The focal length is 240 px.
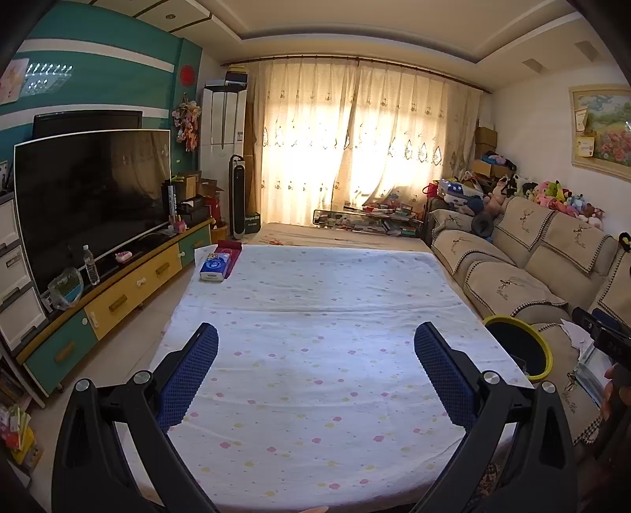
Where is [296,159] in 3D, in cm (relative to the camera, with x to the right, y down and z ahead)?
(-21.1, -123.3, 280.8)

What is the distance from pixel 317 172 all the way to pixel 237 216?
1.11m

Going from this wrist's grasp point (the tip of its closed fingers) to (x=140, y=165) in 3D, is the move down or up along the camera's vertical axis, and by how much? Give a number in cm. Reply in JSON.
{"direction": "up", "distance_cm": 77.0}

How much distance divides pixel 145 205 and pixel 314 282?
1788mm

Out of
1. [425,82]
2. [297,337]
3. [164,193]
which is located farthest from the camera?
[425,82]

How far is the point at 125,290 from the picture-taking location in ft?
3.86

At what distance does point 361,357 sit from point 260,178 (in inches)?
114.94

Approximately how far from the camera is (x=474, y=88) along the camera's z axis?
2024 millimetres

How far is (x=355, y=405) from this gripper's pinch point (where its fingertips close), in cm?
19.8

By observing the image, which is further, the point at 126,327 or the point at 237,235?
the point at 237,235

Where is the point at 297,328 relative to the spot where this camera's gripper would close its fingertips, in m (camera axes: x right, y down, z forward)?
(-0.026, 0.077, 0.256)

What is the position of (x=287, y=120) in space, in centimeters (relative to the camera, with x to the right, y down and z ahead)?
(-32.1, -170.0, 261.6)

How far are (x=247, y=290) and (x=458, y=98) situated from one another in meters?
3.33

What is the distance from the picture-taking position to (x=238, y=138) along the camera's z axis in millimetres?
2386

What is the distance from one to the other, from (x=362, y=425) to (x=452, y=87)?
3.46m

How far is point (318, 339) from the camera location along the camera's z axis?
1.192 feet

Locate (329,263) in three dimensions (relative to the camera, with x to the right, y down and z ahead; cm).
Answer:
(4.0, 0.7, 60.5)

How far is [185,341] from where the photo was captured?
327 mm

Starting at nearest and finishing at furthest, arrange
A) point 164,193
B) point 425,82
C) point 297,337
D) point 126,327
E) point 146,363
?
point 297,337, point 146,363, point 126,327, point 164,193, point 425,82

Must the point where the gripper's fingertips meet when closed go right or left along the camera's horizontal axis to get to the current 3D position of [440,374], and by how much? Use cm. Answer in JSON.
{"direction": "right", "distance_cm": 5.0}

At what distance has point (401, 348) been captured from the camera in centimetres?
35.1

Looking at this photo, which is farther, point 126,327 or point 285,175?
point 285,175

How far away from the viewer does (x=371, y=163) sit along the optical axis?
274.1cm

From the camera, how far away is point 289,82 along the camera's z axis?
7.863 feet

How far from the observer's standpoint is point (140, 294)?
131.5 cm

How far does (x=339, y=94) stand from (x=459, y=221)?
6.510 ft

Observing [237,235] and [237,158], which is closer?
[237,158]
